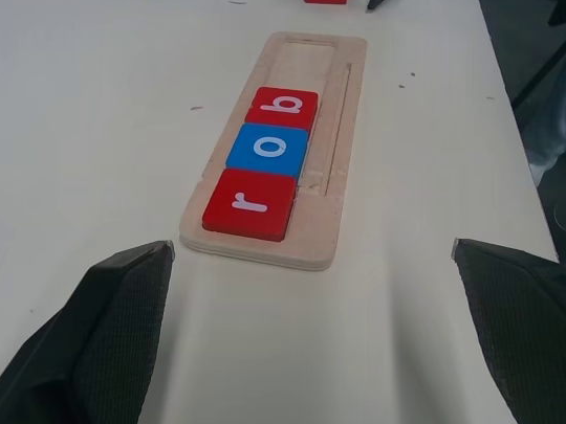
Find the real distance, not the image one, between the spot at pixel (263,419) and the spot at pixel (258,219). Report lengths in centimeters.
Answer: 6.9
farther from camera: the spot at pixel (258,219) or the spot at pixel (299,418)?
Answer: spot at pixel (258,219)
Which object lies further away from the lens, the spot at pixel (263,419) or the spot at pixel (158,209)?
Answer: spot at pixel (158,209)
